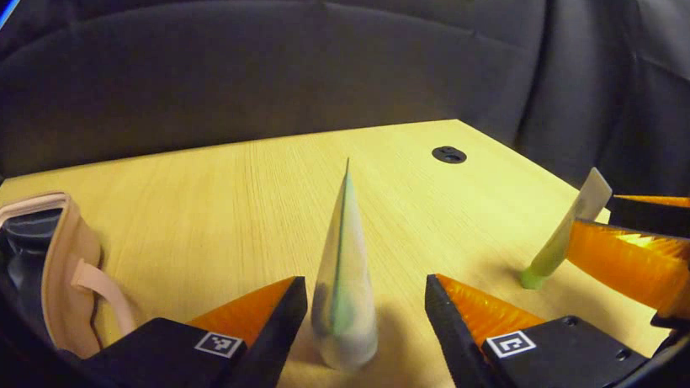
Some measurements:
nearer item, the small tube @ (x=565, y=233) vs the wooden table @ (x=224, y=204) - the small tube
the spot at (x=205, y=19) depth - 22.4 centimetres
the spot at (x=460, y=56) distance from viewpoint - 39.2 centimetres
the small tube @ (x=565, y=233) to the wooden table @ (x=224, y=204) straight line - 31.4 centimetres
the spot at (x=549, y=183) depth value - 33.7 centimetres
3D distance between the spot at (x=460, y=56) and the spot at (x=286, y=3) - 31.7 centimetres
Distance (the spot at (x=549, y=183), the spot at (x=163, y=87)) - 57.4 centimetres
